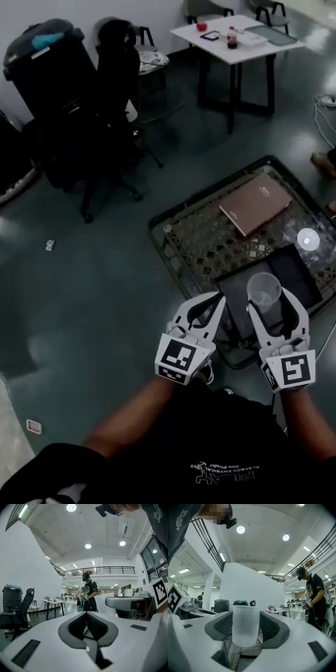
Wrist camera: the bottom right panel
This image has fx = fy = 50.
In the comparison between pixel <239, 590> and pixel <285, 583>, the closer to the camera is pixel <239, 590>.
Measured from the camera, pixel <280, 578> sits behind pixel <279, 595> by 2.4 m.
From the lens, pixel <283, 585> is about 4.9 m away.
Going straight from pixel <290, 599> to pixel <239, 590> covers 7.0 m.
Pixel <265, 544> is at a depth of 3.8 m.
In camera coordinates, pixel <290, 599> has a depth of 6.0 m.
